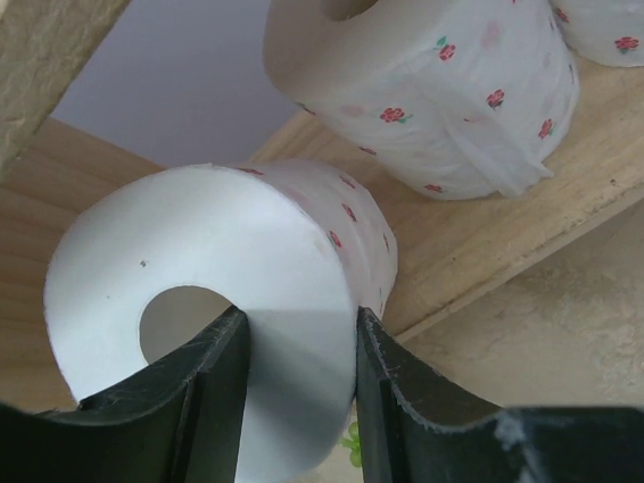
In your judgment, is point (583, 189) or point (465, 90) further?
point (583, 189)

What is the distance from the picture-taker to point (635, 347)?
348mm

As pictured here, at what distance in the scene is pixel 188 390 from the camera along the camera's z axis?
0.078 metres

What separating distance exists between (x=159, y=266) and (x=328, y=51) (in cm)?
10.1

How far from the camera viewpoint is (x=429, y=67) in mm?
149

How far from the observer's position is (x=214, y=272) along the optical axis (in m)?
0.133

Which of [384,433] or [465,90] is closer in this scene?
[384,433]

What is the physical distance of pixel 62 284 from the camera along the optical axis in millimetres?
143

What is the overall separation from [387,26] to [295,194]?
69 millimetres

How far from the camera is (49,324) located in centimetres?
14.7

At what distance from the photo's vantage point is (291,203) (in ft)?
0.421

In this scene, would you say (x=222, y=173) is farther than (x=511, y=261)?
No

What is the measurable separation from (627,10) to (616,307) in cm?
26.8

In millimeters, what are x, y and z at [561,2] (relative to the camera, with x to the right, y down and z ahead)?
(104, -104, 189)

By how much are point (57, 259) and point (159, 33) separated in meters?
0.375

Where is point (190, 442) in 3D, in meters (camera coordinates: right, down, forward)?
(-0.022, 0.033, 0.073)

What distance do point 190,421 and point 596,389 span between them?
0.386m

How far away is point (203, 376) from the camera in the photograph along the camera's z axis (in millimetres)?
85

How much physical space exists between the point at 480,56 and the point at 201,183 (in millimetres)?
105

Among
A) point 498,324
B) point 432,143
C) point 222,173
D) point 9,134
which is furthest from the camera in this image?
point 498,324

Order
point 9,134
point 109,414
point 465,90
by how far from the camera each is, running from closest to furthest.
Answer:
point 109,414 < point 9,134 < point 465,90

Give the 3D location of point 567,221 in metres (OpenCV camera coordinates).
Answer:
(0.115, -0.010, 0.205)

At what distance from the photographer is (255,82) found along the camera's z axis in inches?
19.43
